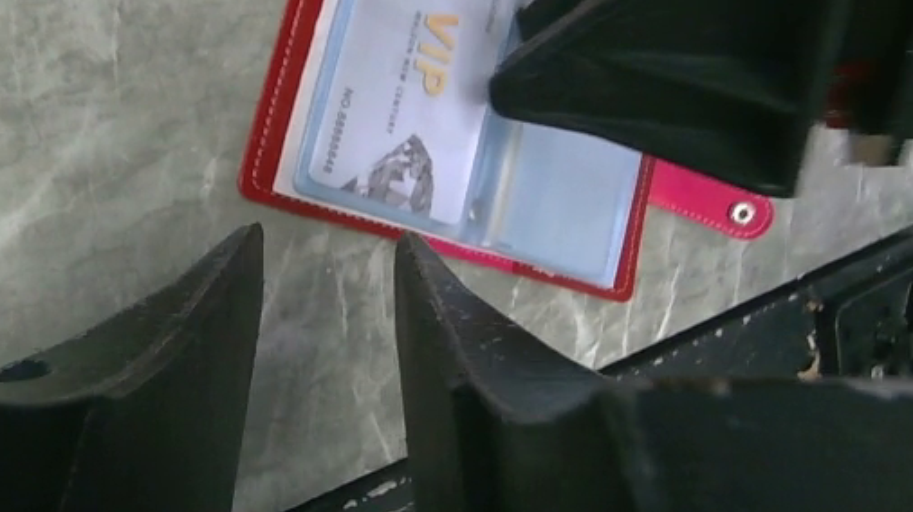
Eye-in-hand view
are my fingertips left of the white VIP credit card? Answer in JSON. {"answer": true}
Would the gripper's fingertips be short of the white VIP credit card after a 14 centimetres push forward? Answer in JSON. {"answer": false}
